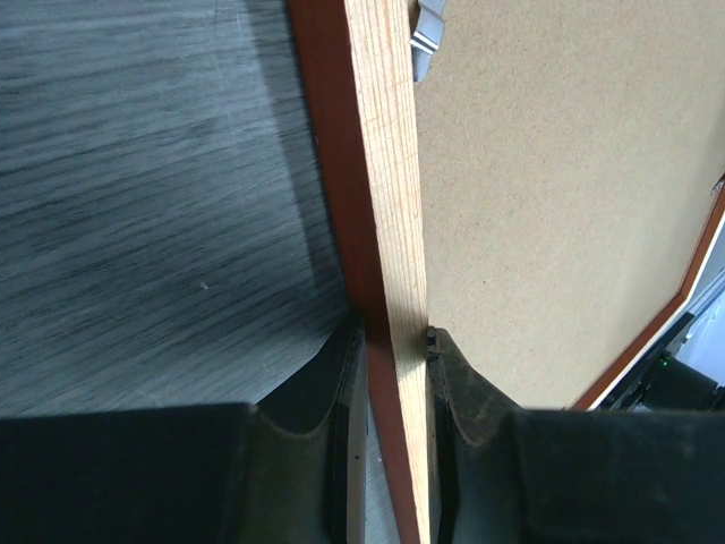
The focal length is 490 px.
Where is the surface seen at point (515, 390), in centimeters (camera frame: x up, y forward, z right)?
(-6.2, 25.0, 8.1)

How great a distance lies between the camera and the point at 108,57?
0.08 metres

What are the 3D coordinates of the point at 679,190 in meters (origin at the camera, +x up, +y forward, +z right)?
(0.049, 0.277, 0.191)

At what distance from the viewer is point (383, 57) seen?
0.10 meters

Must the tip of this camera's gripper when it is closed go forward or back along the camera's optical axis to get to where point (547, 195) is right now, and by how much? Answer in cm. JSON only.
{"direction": "forward", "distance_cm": 3.2}

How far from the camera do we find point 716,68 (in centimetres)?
22.7

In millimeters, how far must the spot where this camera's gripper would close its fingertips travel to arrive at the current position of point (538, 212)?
77

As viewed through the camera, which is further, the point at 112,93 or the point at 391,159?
the point at 391,159

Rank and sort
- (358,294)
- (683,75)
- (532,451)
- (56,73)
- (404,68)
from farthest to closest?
1. (683,75)
2. (358,294)
3. (404,68)
4. (56,73)
5. (532,451)

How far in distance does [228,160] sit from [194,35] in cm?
2.4

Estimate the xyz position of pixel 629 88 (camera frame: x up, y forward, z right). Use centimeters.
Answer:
(7.2, 18.2, 10.5)

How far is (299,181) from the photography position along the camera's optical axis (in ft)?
0.38

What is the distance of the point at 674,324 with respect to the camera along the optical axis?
530mm

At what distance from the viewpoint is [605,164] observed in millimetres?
198

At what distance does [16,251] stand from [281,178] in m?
0.05

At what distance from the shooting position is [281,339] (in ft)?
0.45

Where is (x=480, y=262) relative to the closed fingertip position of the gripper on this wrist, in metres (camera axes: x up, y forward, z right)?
(0.022, 0.024, 0.032)

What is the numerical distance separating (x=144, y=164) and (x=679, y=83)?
226 millimetres

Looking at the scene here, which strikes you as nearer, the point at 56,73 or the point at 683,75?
the point at 56,73

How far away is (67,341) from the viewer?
10.0cm

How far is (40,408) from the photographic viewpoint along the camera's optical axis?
103 mm

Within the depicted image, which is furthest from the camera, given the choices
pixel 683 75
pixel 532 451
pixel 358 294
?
pixel 683 75

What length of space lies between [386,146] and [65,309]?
7.1cm

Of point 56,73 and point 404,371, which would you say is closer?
point 56,73

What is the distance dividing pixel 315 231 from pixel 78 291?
0.05 m

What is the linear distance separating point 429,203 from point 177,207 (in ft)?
0.23

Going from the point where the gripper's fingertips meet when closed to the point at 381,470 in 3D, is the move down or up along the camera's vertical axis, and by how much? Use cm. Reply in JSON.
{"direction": "down", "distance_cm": 6.6}
